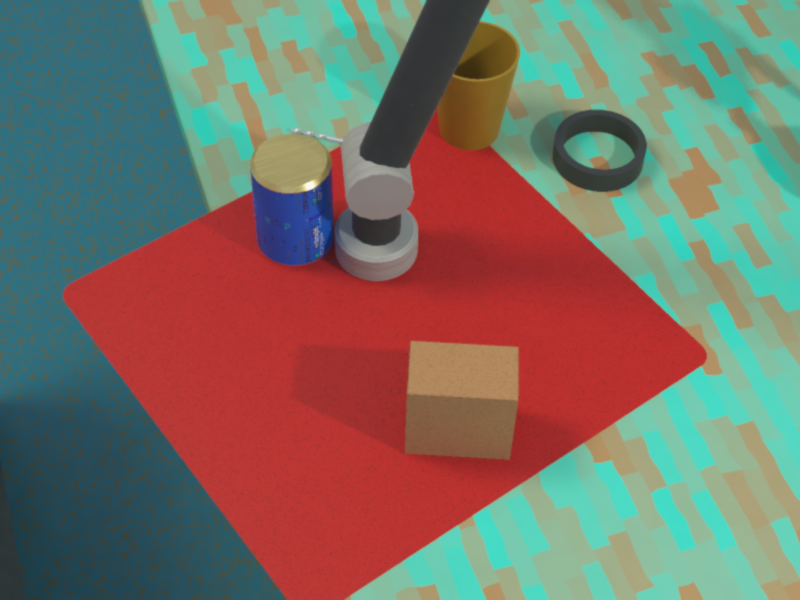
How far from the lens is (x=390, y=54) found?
155.0 cm

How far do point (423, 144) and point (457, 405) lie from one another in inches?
15.05

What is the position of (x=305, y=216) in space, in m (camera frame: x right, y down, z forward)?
(-0.086, -0.076, 1.308)

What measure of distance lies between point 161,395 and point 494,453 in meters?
0.298

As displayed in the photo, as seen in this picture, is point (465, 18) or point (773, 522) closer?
point (465, 18)

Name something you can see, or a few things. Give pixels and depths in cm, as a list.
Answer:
- can [293, 199]: 128.6 cm

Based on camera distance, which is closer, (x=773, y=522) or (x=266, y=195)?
(x=773, y=522)

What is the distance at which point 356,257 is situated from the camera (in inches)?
52.41

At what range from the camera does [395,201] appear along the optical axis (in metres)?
1.275

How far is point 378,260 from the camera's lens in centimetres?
132.9

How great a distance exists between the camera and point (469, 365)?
118.3 centimetres

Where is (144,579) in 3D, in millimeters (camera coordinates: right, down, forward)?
(-354, 387, 1992)

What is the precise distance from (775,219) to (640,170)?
0.140 meters

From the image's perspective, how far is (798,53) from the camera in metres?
1.561

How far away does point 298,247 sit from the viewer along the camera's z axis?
1.339 metres

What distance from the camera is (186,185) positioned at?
245.1 cm

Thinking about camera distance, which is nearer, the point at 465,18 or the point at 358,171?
the point at 465,18

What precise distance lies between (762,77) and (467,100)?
1.164 feet
